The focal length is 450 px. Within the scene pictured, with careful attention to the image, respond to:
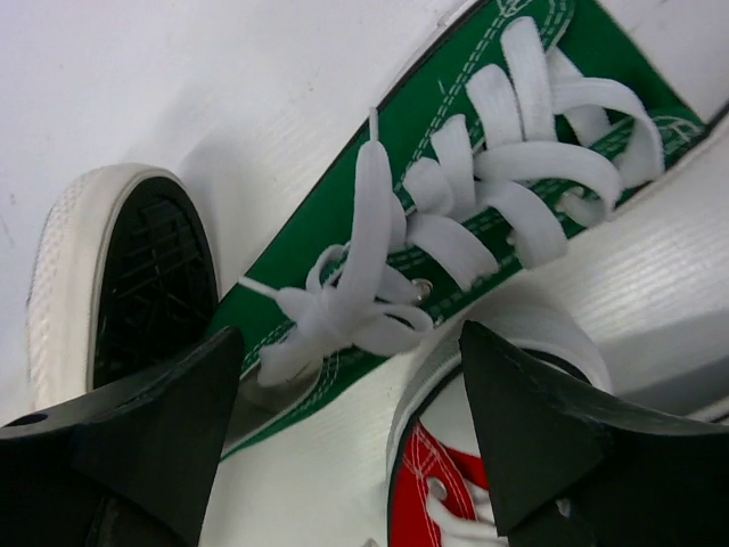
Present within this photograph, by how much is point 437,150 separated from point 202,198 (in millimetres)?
133

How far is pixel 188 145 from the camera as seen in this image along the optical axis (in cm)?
21.0

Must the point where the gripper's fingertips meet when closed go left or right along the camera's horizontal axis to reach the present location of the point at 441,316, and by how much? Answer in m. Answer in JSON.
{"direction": "right", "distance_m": 0.030}

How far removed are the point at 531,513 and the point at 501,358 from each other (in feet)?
0.111

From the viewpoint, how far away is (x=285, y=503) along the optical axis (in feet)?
0.803

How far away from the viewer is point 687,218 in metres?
0.169

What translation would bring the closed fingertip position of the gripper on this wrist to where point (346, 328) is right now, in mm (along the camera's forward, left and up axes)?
(-28, 0, 5)

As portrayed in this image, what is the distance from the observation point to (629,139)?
0.390ft

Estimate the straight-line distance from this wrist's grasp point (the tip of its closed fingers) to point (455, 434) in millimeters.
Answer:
58

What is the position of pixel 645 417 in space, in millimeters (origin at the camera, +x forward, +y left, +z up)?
(71, -44, -22)

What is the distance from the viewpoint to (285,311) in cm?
12.9

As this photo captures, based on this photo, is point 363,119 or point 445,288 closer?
point 445,288

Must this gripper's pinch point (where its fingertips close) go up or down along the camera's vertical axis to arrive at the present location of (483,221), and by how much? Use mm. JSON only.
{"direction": "up", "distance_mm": 34}

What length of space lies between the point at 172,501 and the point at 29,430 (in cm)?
3.9

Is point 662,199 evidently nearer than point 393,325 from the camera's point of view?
No

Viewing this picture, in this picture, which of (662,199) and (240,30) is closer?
(662,199)

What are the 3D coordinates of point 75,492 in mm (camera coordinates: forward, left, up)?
(64, 42, -31)

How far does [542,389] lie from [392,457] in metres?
0.122

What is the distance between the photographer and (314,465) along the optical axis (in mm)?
235

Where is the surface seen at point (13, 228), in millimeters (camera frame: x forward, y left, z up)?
(246, 196, 27)

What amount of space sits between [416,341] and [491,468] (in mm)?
38

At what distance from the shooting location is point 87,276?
142 mm

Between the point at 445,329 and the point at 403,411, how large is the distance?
3.9cm

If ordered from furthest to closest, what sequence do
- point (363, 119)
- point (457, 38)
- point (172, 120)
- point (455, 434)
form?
point (172, 120) → point (363, 119) → point (455, 434) → point (457, 38)

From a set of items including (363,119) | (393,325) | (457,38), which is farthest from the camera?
(363,119)

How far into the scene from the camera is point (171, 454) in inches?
3.73

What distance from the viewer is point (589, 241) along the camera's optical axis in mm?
179
